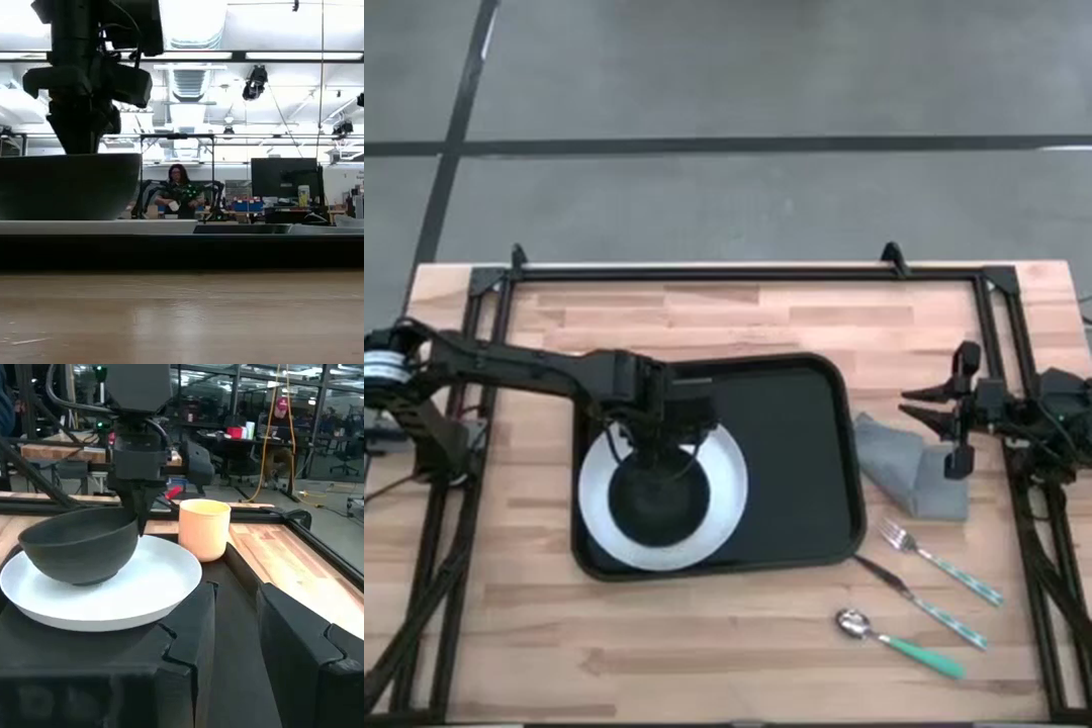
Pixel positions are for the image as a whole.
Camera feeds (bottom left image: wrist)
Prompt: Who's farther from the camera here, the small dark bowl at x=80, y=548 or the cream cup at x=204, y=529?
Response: cream cup

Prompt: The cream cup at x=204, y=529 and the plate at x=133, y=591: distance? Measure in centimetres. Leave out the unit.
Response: 16.3

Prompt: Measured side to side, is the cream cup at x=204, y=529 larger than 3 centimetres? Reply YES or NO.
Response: YES

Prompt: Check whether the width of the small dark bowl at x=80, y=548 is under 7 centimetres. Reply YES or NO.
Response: NO

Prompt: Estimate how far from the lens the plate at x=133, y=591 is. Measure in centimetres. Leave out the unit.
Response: 43.4

